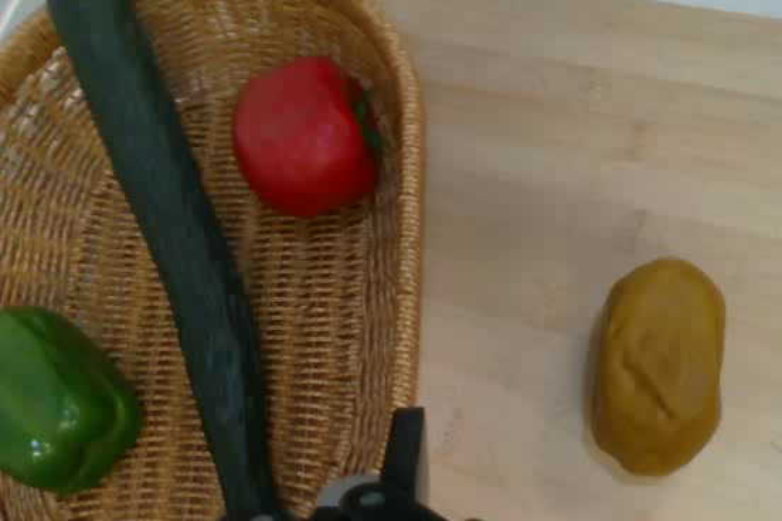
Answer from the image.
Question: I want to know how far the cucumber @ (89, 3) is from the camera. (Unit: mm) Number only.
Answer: 412

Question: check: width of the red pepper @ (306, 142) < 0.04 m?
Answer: No

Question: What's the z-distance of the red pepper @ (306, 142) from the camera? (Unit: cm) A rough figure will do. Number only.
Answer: 39

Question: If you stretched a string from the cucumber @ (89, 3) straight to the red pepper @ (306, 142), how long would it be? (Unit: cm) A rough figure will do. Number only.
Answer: 13

